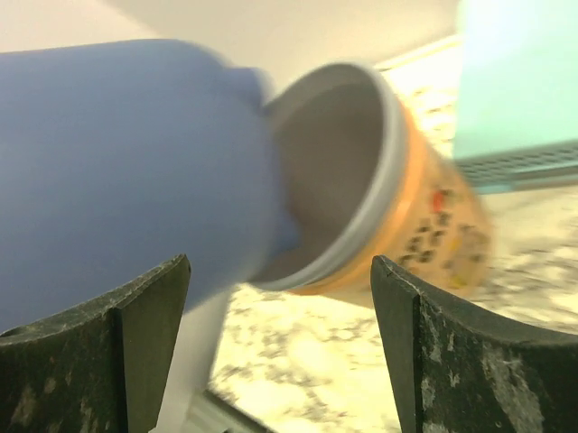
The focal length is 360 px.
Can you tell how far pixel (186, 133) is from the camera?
~0.214 m
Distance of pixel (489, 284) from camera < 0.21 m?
no
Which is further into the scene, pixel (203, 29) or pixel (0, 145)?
pixel (203, 29)
